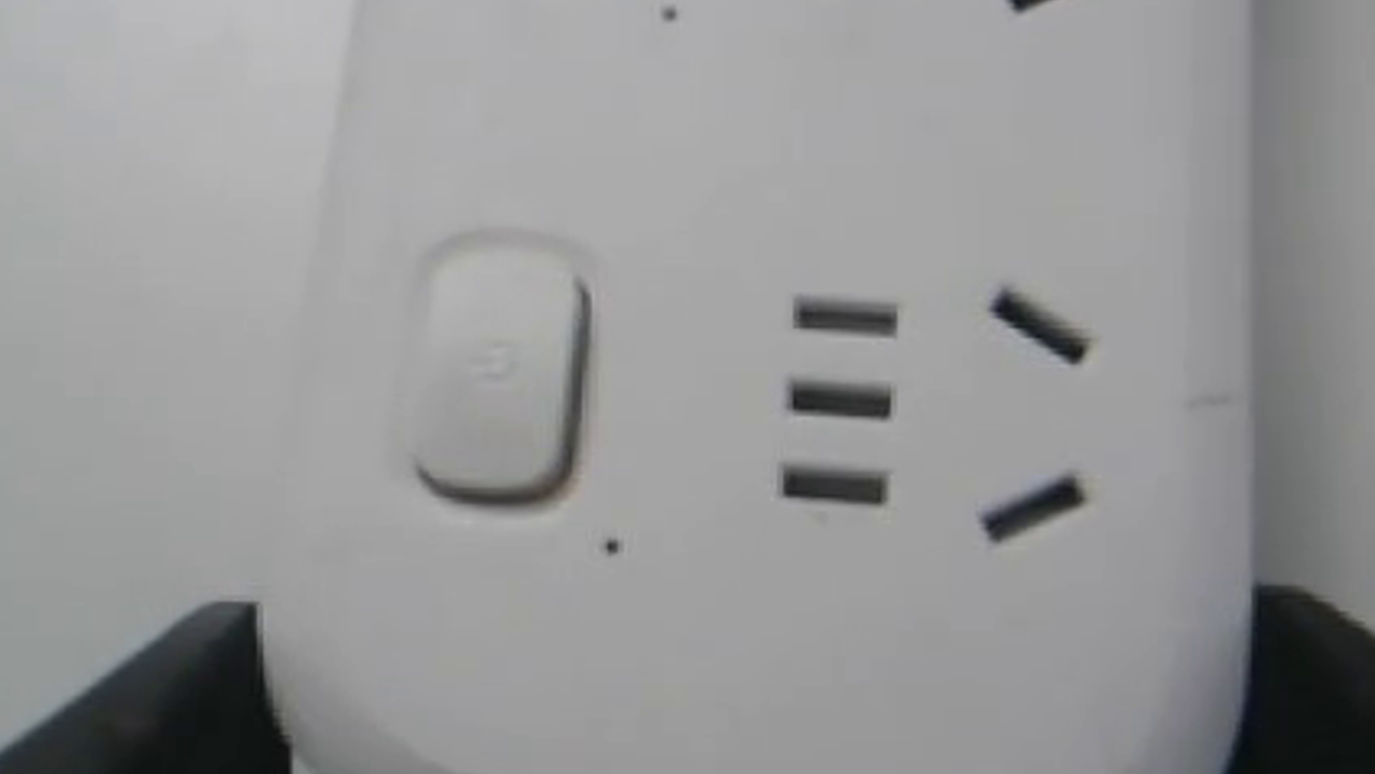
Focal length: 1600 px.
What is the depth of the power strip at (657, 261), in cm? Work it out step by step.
True size ≈ 6.3 cm
Edge pixels: (320, 261), (1243, 261)
Apparent size = 1243 − 320 = 923 px
Depth = focal length × true size ÷ apparent size = 1600 × 6.3 ÷ 923 = 10.9 cm
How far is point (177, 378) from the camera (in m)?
0.148
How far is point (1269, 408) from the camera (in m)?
0.147
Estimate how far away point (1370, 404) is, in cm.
14.7
